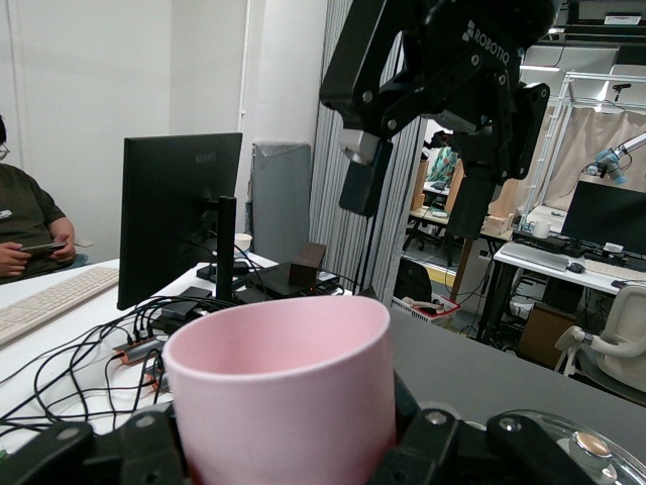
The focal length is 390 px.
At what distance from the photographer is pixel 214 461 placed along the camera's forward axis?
9.5 cm

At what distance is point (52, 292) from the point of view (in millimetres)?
1008

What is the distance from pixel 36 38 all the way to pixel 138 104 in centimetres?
56.1

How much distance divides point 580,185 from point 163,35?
2606 mm

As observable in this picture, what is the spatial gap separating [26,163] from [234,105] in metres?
1.081

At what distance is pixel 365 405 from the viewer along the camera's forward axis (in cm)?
9.9

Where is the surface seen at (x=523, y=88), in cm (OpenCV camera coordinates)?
(13.1, -10.6, 25.9)

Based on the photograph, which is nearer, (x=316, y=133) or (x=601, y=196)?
(x=601, y=196)

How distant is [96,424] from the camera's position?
2.130ft

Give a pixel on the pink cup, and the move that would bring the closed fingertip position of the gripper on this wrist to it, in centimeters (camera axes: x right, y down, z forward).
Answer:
(283, 389), offset (0.1, -3.0, -7.7)

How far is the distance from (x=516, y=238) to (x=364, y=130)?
2.447 m

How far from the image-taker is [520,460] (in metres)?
0.092

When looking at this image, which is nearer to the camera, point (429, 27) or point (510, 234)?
point (429, 27)

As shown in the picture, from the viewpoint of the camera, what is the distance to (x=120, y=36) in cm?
212.6

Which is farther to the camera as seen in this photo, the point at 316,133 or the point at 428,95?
the point at 316,133

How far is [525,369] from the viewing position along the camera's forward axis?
99.8cm

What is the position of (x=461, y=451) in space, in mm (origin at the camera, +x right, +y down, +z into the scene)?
(36, 55, 104)

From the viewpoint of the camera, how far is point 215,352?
0.439 ft
